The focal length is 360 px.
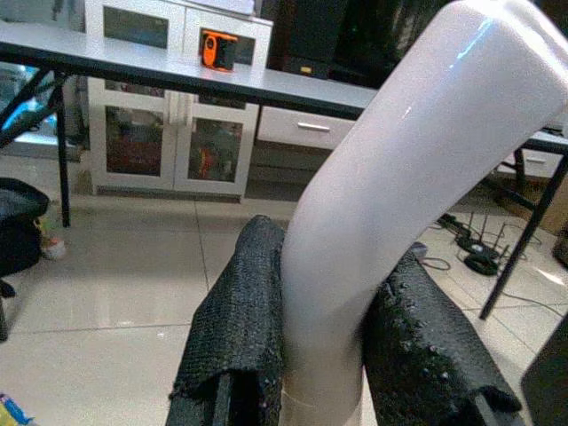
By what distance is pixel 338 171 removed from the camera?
6.4cm

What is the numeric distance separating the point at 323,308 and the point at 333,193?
0.022 metres

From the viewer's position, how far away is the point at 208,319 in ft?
0.197

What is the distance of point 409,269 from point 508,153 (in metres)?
0.027

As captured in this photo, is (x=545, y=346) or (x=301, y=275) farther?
(x=545, y=346)

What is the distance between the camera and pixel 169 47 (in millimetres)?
1289

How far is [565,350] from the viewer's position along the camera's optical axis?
832 mm

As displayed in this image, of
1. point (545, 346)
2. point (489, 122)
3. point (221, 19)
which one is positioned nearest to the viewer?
point (489, 122)

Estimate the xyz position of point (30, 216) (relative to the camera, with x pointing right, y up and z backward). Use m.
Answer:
(-0.686, -0.020, -0.984)

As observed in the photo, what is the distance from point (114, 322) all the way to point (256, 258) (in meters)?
0.963

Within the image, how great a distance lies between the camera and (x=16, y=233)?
37.68 inches

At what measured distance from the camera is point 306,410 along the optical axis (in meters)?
0.080

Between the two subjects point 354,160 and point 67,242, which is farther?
point 67,242

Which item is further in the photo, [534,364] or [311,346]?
[534,364]

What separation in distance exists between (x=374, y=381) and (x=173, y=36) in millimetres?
1421

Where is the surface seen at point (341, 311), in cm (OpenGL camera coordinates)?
(1.1, -1.9, -6.8)

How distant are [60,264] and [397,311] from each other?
118.6 cm

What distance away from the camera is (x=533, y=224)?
101.8 centimetres

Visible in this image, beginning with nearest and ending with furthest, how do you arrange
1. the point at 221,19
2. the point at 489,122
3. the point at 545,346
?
the point at 489,122, the point at 545,346, the point at 221,19

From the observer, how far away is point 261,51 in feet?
4.491

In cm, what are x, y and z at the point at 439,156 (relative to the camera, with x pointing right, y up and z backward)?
(2.6, 0.9, -6.0)

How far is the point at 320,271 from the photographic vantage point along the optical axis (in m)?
0.066
